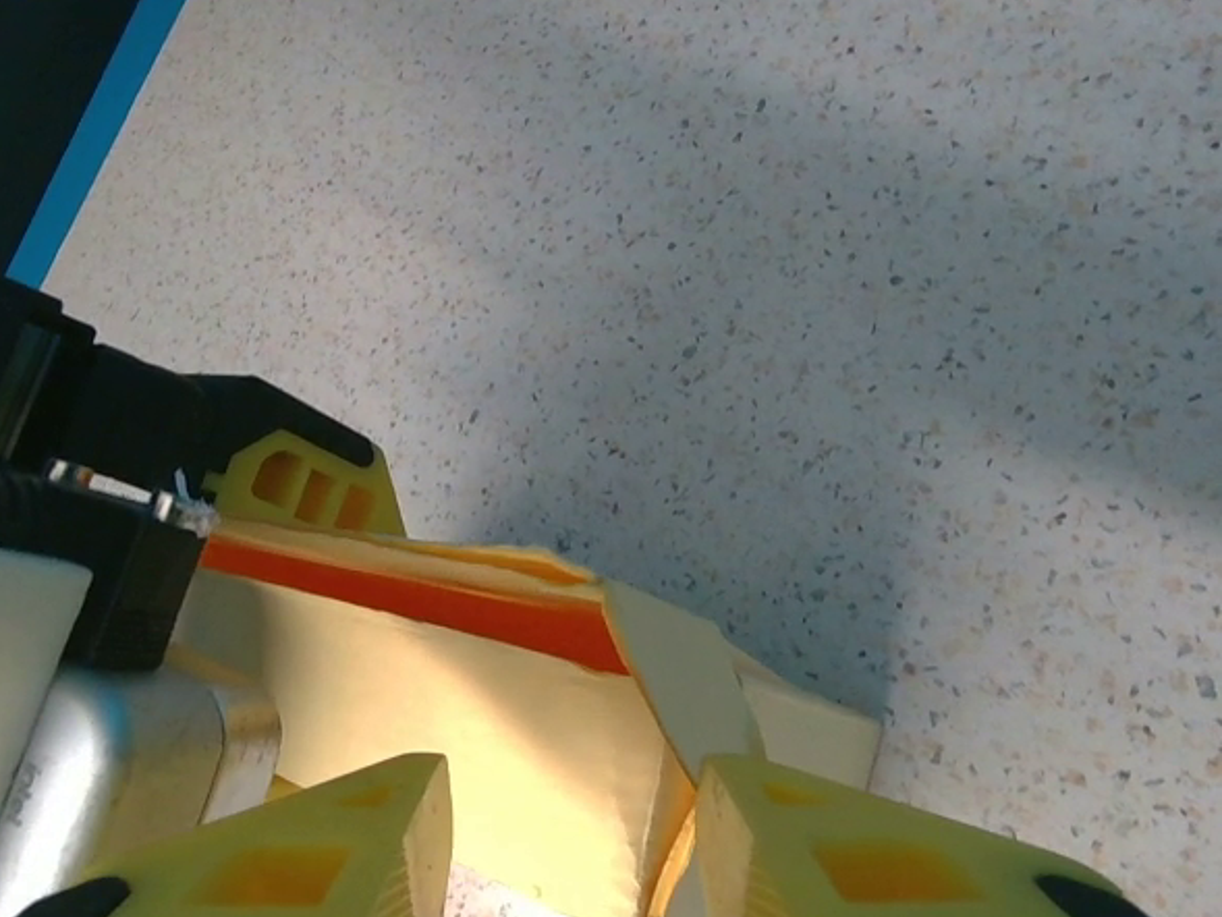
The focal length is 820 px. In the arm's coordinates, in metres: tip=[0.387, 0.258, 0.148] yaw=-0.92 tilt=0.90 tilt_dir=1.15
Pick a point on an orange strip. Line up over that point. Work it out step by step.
Orange strip: at (565, 629)
Where the gripper would land: (673, 781)
Error right in the picture ≈ -0.016 m
Error up in the picture ≈ 0.024 m
Picture right, in the arm's axes = (cos(yaw), sin(yaw)) = (cos(-0.92), sin(-0.92)) = (0.606, -0.796)
Picture up, in the arm's axes = (-sin(yaw), cos(yaw)) = (0.796, 0.606)
Move = error right × picture right + error up × picture up = -0.016 × (0.606, -0.796) + 0.024 × (0.796, 0.606) = (0.009, 0.027) m
New position = tip + move = (0.387, 0.258) + (0.009, 0.027) = (0.396, 0.285) m
Length of the move = √(0.009² + 0.027²) = 0.028 m
Lined up before moving (within 0.02 m)? 0.028 ≥ 0.02, so no
